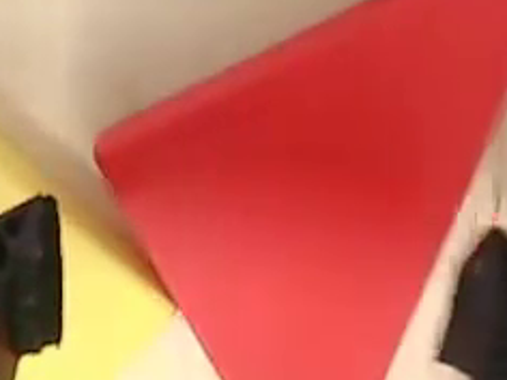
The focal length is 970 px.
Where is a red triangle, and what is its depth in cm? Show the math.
Location: (288, 192)
Opposite edges: (174, 98), (450, 222)
Size in the image = sqrt((450 - 174)^2 + (222 - 98)^2) = 303 px
Actual size: about 4.0 cm
Depth = focal length * actual size / size in the image = 970 * 4.0 / 303 = 12.8 cm
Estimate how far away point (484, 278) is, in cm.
10.9
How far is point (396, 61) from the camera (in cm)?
12.2
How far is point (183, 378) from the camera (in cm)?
14.8
